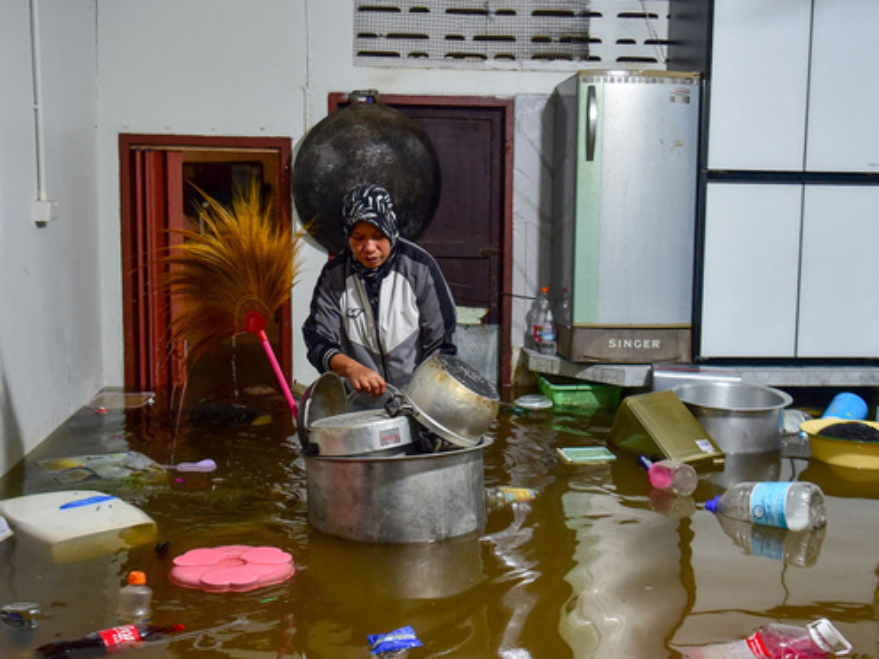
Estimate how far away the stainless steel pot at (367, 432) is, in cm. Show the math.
Endpoints: (308, 439), (412, 427)
Physical size ≈ 35.1 cm
Size in the image = √((412 − 308)² + (439 − 427)²) = 105 px
Focal length ≈ 1070 px
Distance = focal length × physical size ÷ size in the image = 1070 × 35.1 ÷ 105 = 357.7 cm
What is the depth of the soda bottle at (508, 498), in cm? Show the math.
Endpoints: (485, 499), (537, 493)
Physical size ≈ 20.7 cm
Size in the image = √((537 − 485)² + (499 − 493)²) = 52 px
Distance = focal length × physical size ÷ size in the image = 1070 × 20.7 ÷ 52 = 425.9 cm
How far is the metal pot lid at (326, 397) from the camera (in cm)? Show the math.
Endpoints: (340, 377), (300, 426)
Physical size ≈ 23.0 cm
Size in the image = √((340 − 300)² + (426 − 377)²) = 63 px
Distance = focal length × physical size ÷ size in the image = 1070 × 23.0 ÷ 63 = 390.6 cm
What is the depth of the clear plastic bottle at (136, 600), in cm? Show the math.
Endpoints: (138, 570), (133, 623)
Physical size ≈ 16.3 cm
Size in the image = √((138 − 133)² + (623 − 570)²) = 53 px
Distance = focal length × physical size ÷ size in the image = 1070 × 16.3 ÷ 53 = 329.1 cm
